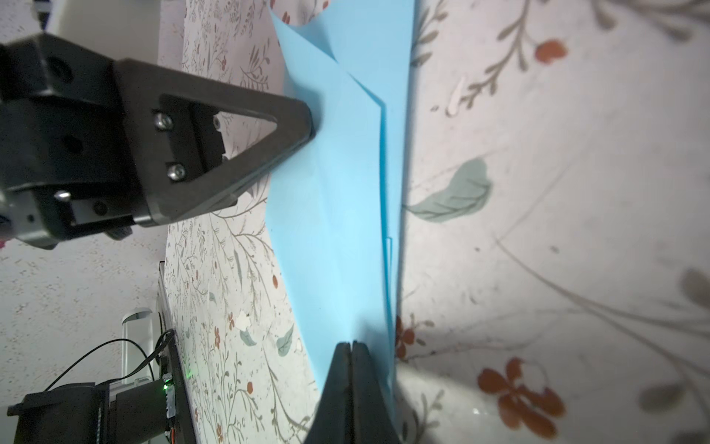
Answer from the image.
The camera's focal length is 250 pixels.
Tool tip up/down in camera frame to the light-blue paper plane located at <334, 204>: up
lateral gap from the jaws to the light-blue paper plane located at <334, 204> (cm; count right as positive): -0.7
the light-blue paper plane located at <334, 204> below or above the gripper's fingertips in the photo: above
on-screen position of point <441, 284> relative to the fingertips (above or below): above
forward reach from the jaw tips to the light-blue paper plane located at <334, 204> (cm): 3.9
